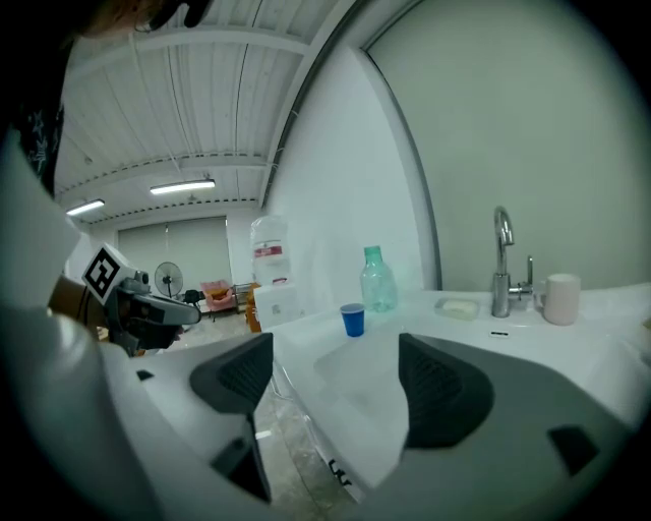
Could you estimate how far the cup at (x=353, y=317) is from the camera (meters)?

0.382 m

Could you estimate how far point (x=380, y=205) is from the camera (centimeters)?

64.6 cm

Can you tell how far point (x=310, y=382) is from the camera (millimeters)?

216 mm

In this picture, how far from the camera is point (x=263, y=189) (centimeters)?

324.4 cm

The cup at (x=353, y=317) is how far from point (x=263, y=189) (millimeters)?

3706 mm

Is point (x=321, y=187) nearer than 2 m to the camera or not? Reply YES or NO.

YES

